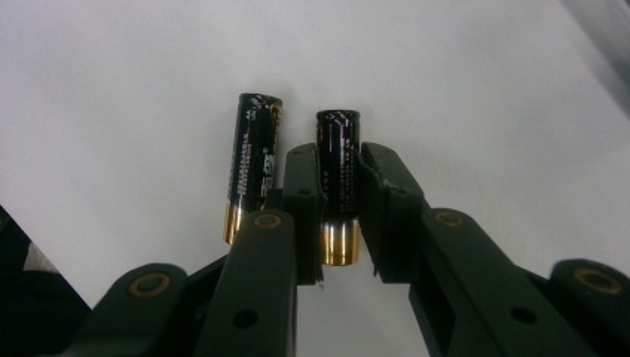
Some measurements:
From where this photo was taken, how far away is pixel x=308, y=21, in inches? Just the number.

4.2

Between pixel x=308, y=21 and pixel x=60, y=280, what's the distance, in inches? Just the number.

11.6

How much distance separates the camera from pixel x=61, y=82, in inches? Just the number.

4.6

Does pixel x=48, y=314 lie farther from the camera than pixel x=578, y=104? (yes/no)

Yes

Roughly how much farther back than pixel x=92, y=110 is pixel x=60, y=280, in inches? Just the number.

5.9

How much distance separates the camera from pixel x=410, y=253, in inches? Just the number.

3.0

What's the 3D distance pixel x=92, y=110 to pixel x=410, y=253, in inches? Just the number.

4.7

